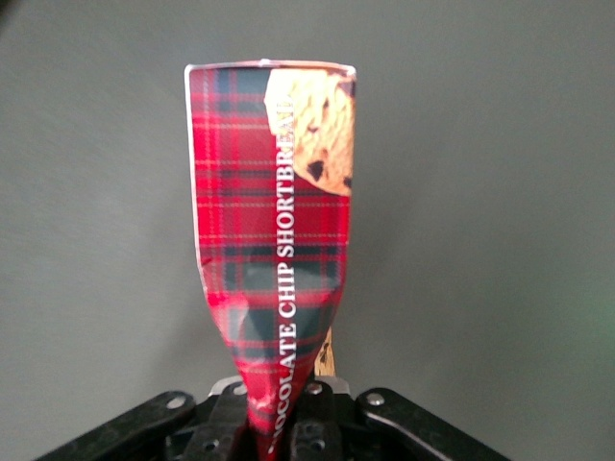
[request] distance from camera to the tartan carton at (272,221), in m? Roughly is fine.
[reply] 0.09
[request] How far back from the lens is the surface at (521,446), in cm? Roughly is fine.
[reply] 28
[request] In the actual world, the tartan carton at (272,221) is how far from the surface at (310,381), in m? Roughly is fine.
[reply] 0.06
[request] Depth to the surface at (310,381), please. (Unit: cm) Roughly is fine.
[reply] 12
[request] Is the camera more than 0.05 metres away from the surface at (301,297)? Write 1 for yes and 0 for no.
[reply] 1
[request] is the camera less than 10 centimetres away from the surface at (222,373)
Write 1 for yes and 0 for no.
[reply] 0
